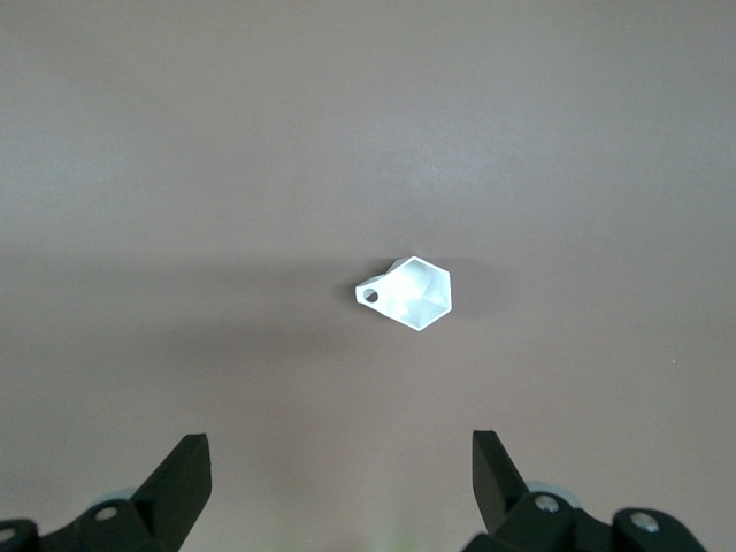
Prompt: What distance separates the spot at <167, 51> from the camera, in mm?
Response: 565 millimetres

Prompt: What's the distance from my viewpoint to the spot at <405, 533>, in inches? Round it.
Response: 26 inches

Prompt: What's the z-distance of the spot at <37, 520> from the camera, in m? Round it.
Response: 0.68 metres

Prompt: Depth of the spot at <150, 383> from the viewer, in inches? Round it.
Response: 25 inches

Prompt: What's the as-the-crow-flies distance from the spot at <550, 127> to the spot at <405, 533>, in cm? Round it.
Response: 62 centimetres

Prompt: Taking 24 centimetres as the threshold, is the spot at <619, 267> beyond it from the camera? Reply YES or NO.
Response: YES

